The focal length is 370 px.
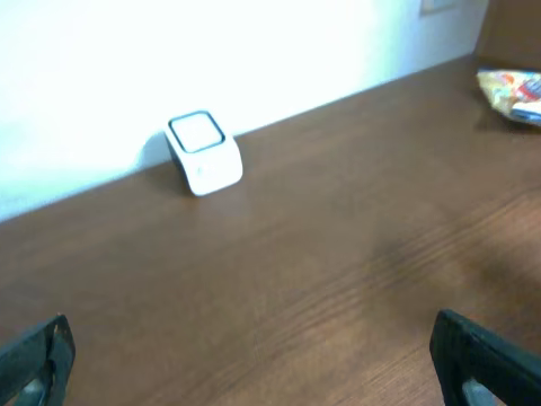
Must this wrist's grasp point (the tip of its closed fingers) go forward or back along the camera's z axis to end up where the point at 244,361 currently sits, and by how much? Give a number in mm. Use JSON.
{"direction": "forward", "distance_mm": 264}

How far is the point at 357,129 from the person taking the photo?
0.708 m

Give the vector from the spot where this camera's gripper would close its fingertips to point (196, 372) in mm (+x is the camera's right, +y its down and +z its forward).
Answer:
(-67, 131, 256)

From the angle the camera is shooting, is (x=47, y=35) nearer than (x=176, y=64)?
Yes

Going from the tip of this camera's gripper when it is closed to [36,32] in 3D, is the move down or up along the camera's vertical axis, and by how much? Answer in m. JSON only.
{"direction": "up", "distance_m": 0.258}

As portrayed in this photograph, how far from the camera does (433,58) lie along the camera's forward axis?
0.928 metres

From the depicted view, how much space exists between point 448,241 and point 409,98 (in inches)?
17.28

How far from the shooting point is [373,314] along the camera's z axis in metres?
0.393

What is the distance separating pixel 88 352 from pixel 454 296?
1.301ft

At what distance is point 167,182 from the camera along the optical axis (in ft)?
1.989

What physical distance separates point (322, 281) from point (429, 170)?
0.937ft

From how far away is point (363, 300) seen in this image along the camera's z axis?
407 mm

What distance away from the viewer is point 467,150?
2.059 feet

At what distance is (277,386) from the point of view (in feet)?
1.111

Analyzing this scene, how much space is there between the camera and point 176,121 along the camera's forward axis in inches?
22.85

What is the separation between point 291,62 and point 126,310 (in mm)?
530

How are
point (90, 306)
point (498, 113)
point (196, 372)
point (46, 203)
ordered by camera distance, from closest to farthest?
point (196, 372), point (90, 306), point (46, 203), point (498, 113)

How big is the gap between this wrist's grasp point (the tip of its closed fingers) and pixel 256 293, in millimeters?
334

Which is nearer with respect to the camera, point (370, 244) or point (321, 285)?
point (321, 285)

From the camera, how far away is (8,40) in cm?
44.9

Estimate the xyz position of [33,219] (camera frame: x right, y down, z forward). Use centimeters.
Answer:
(-37.0, 2.5, 55.1)

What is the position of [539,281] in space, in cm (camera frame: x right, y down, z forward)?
(29.7, 8.7, 41.4)

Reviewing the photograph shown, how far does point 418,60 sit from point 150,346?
0.871 metres

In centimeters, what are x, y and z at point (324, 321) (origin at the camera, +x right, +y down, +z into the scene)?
(5.6, 12.5, 38.8)

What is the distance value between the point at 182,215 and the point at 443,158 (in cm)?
43.3

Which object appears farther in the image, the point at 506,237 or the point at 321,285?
the point at 506,237

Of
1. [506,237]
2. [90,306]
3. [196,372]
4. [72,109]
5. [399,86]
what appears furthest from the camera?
[399,86]
